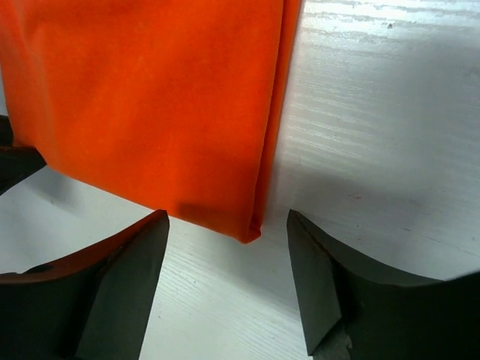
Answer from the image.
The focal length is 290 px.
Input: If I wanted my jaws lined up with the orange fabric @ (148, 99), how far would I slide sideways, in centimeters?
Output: To be in line with the orange fabric @ (148, 99), the fingertips should slide 4.2 centimeters left.
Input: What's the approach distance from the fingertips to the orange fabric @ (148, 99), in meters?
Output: Along where the gripper points, the separation between its tips and the orange fabric @ (148, 99) is 0.049 meters.
